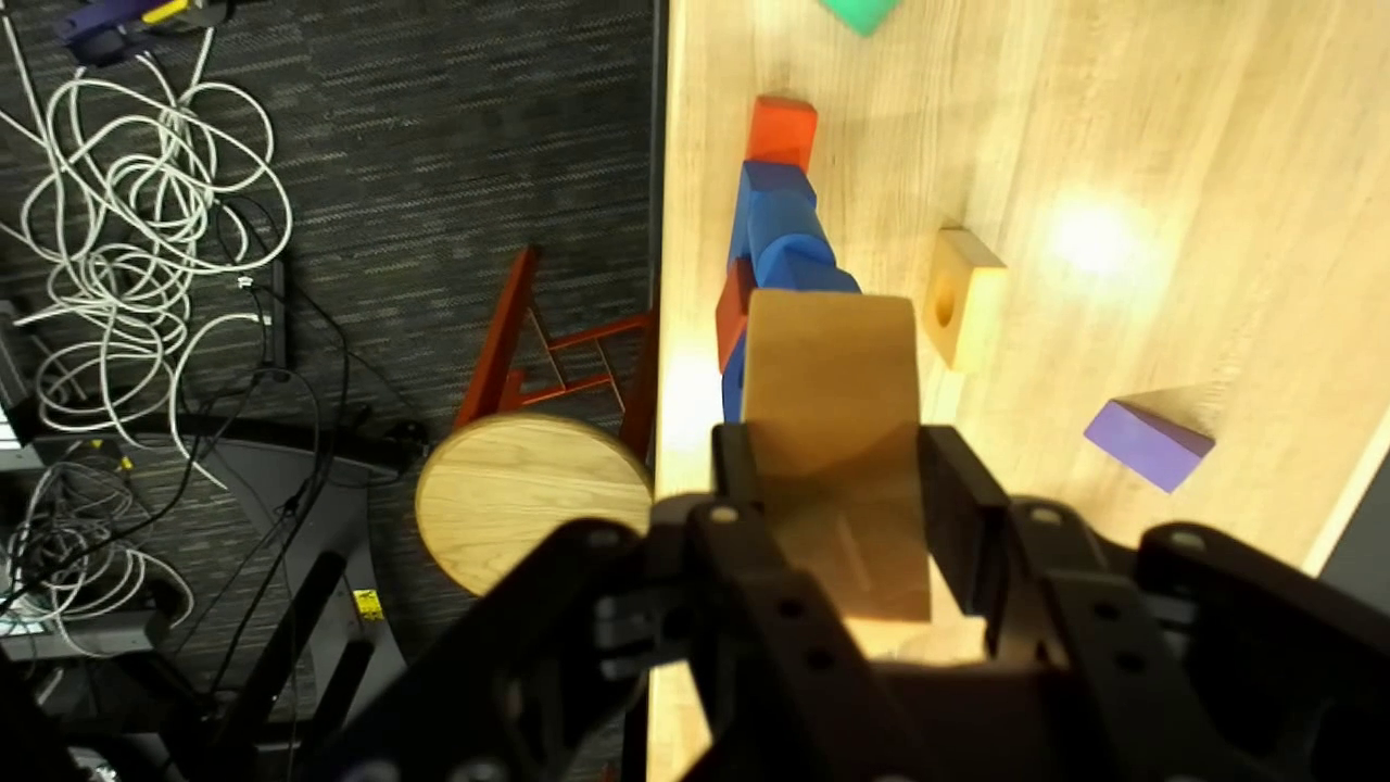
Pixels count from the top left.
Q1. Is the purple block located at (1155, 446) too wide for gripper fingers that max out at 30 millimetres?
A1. yes

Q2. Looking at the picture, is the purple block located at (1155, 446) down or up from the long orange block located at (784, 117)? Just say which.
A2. down

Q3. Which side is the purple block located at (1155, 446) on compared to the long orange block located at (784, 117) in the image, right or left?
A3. right

